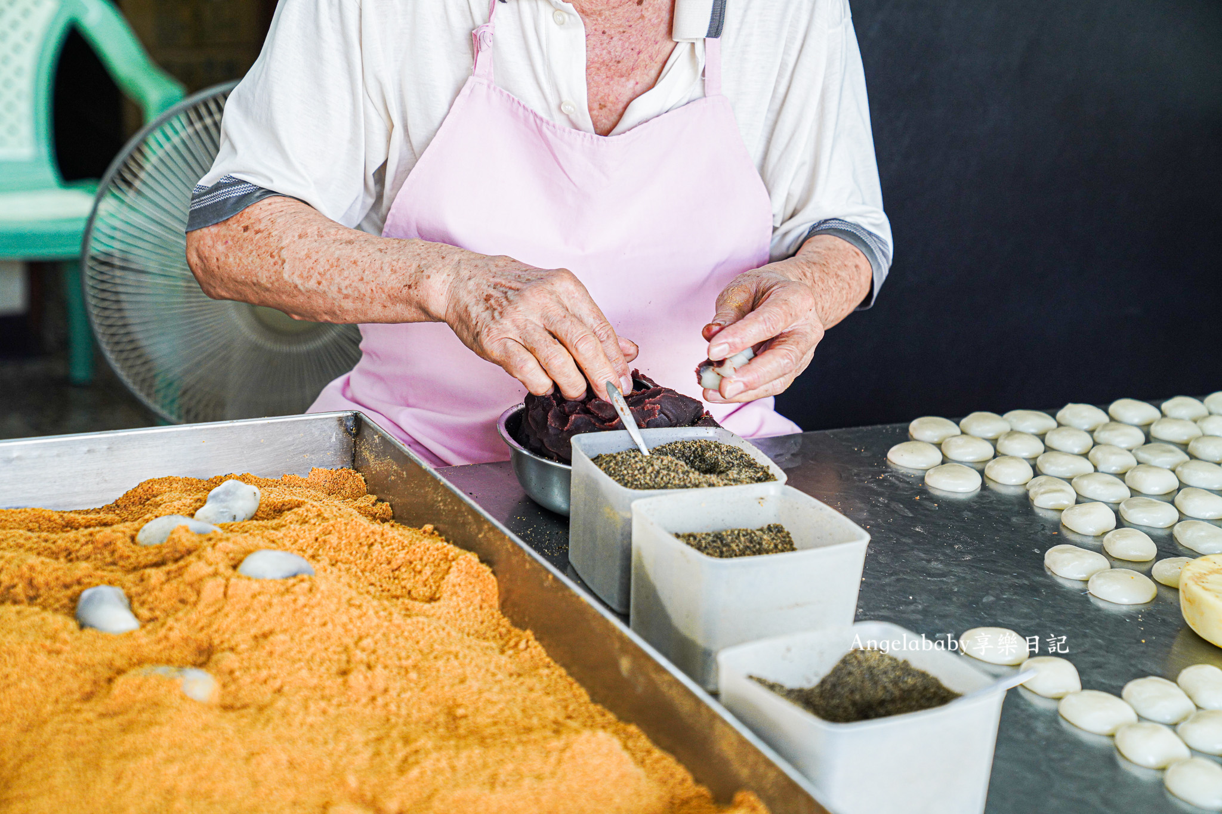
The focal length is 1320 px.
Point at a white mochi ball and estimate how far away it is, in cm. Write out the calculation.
Position in the image: (1096, 712)
Opposite edges: (1057, 704), (1136, 718)
Size in the image = sqrt((1136 - 1057)**2 + (718 - 704)**2) = 80 px
True size ~ 4.6 cm
Depth = focal length * true size / size in the image = 1320 * 4.6 / 80 = 75.9 cm
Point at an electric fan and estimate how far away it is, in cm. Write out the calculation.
Position in the image: (170, 300)
Opposite edges: (123, 149), (250, 417)
Size in the image = sqrt((250 - 123)**2 + (417 - 149)**2) = 297 px
True size ~ 34.9 cm
Depth = focal length * true size / size in the image = 1320 * 34.9 / 297 = 155.1 cm
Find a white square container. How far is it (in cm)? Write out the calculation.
Position in the image: (740, 584)
Opposite edges: (632, 591), (864, 552)
Size in the image = sqrt((864 - 632)**2 + (591 - 552)**2) = 235 px
True size ~ 13.0 cm
Depth = focal length * true size / size in the image = 1320 * 13.0 / 235 = 73.0 cm
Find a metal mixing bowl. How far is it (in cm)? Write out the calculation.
Position in the image: (536, 466)
Opposite edges: (501, 414), (567, 515)
Size in the image = sqrt((567 - 501)**2 + (515 - 414)**2) = 121 px
True size ~ 8.6 cm
Depth = focal length * true size / size in the image = 1320 * 8.6 / 121 = 93.8 cm
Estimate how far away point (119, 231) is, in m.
1.50
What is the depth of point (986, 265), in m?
2.02
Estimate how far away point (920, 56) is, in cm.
181.3
